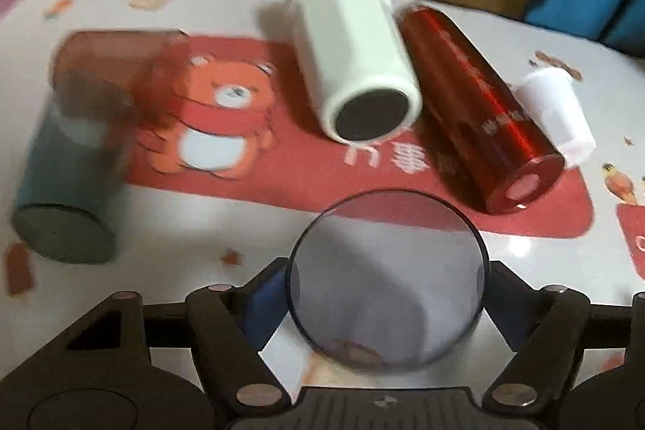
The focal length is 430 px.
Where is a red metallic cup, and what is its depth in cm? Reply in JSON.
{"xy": [505, 152], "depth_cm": 27.2}
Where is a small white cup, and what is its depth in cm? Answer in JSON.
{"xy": [547, 97], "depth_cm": 32.4}
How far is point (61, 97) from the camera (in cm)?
20.8
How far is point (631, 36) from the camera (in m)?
0.53
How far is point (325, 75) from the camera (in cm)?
27.7
